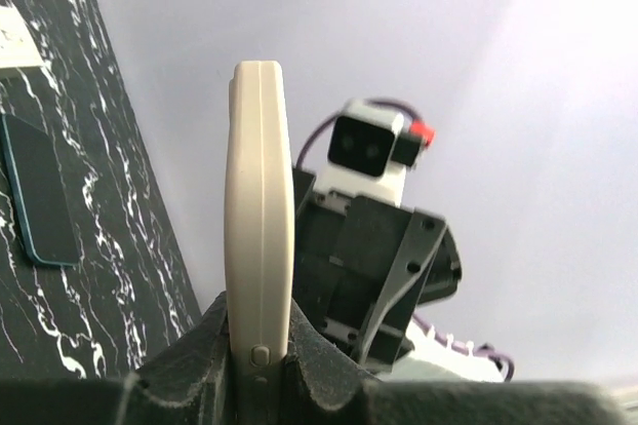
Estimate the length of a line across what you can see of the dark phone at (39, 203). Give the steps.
Actual span ≈ 14.8 cm
Endpoints: (19, 119), (54, 266)
Apparent span = √((54 − 19)² + (266 − 119)²) = 151 px
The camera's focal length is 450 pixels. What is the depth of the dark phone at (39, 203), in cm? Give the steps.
Distance = focal length × actual span / apparent span = 450 × 14.8 / 151 = 44.1 cm
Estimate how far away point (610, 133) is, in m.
0.69
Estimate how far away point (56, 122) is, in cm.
49.6
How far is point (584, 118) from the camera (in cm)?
68.8
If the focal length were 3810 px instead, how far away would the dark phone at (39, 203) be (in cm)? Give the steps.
Distance = focal length × actual span / apparent span = 3810 × 14.8 / 151 = 373.4 cm
